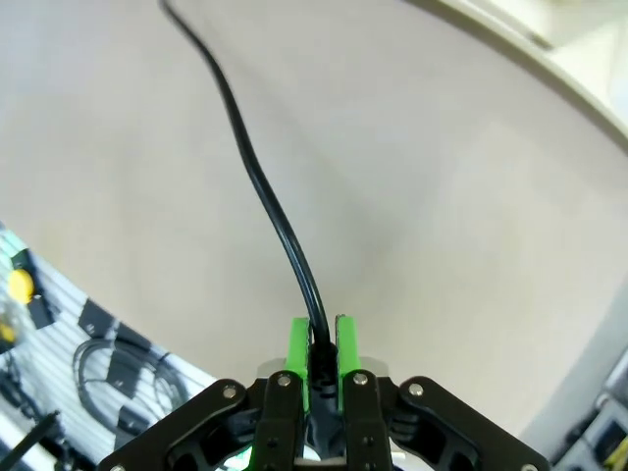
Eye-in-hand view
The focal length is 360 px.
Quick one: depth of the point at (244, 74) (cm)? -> ~28.5 centimetres
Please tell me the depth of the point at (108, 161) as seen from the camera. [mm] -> ~312 millimetres
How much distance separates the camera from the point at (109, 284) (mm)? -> ~335 millimetres
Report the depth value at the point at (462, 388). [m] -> ~0.319 metres
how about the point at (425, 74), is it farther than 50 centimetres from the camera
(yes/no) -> No
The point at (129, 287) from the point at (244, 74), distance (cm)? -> ~23.9 centimetres
